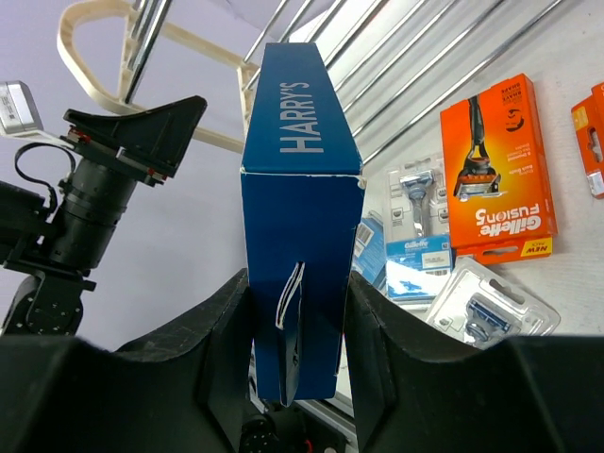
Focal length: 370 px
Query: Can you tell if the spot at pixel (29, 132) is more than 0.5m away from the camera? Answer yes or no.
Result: no
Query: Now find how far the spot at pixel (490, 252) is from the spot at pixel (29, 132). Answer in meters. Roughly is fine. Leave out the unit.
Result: 0.45
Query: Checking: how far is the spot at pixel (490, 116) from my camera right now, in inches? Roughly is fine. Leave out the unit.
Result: 16
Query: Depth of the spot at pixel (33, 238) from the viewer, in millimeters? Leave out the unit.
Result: 349
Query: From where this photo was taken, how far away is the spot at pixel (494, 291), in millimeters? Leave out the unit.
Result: 377
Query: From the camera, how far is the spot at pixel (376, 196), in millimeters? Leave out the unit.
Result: 556
